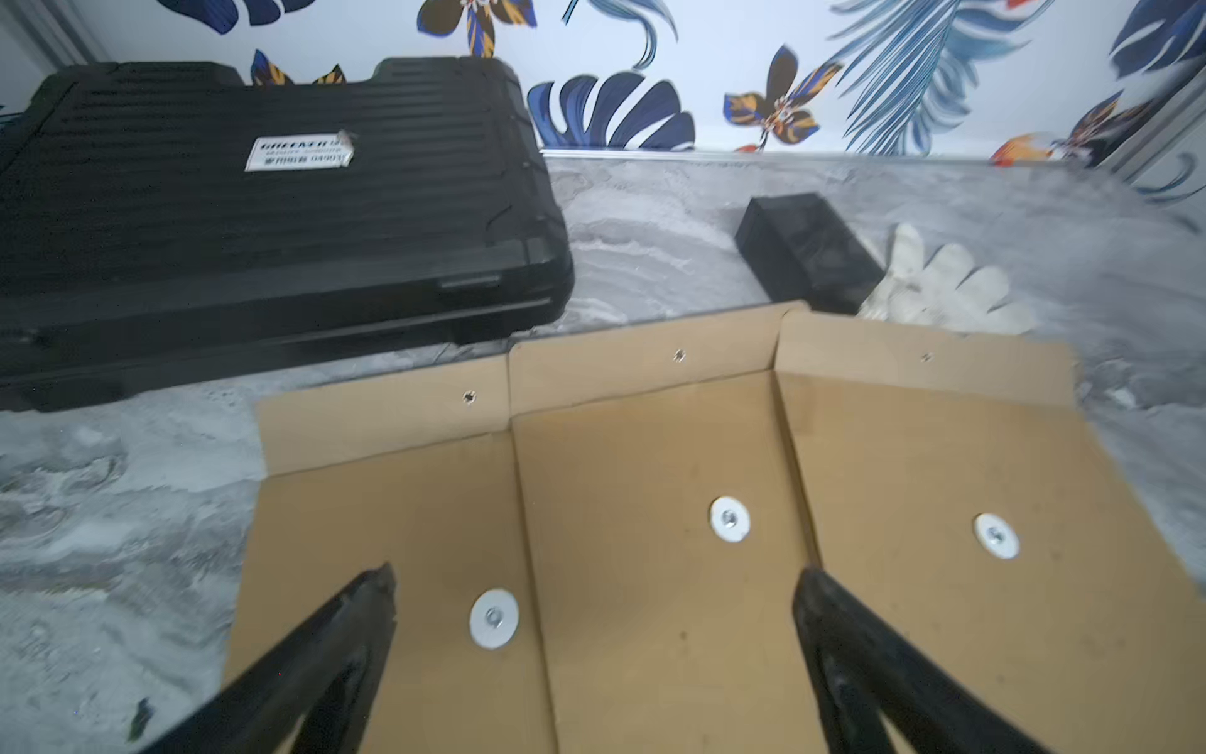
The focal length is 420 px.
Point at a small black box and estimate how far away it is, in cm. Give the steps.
Pixel: (801, 249)
Edges: (764, 289), (844, 223)
Size in pixels = √((844 − 764)² + (289 − 223)²) = 104 px
Actual size ≈ 8.7 cm
Depth = focal length × actual size ÷ size in pixels = 420 × 8.7 ÷ 104 = 35.1 cm
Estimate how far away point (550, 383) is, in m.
0.276
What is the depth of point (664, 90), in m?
0.452
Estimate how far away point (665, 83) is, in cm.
44.6
